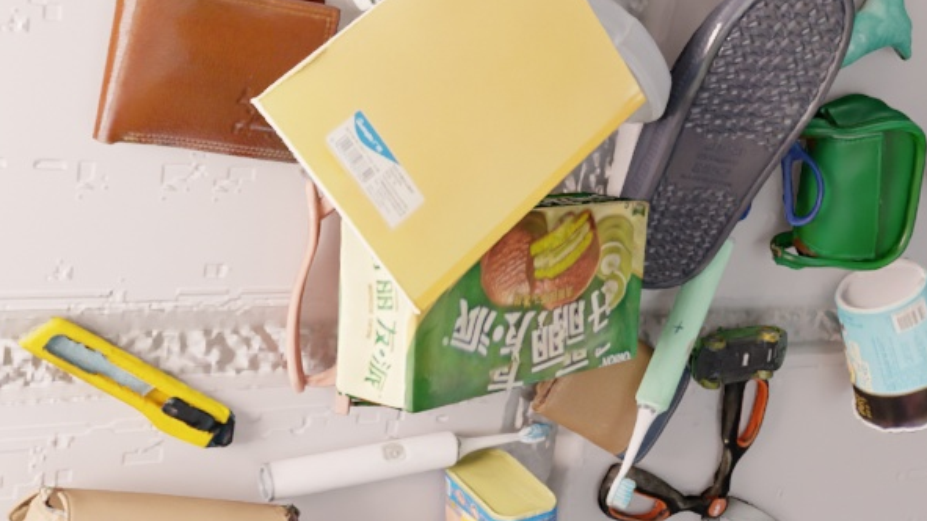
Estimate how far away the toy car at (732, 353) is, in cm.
115.1
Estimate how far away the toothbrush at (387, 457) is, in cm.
101.1
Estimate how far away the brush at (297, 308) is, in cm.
90.8
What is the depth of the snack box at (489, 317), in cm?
91.9
